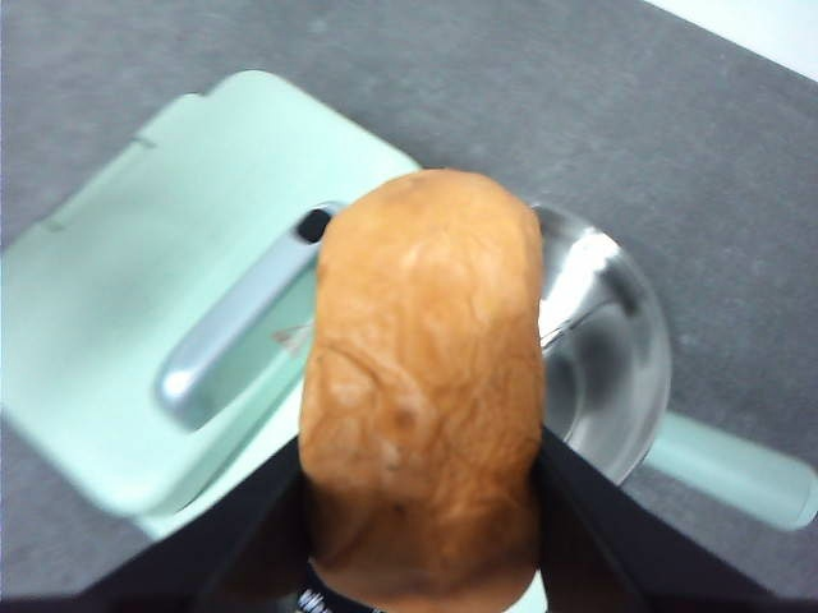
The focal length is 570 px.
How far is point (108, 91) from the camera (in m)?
0.49
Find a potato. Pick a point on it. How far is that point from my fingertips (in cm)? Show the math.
Where the fingertips would meet: pixel (423, 442), depth ~ 12.3 cm
Potato: pixel (422, 383), depth ~ 9.6 cm
Forward = object depth - fingertip depth = 9.6 - 12.3 = -2.7 cm
Right of the fingertips ~ 0.0 cm
Down from the fingertips ~ -1.6 cm
Total distance = sqrt(forward**2 + right**2 + down**2) = sqrt((-2.7)**2 + 0.0**2 + (-1.6)**2) = 3.1 cm
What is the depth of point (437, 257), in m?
0.10
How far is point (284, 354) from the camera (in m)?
0.32
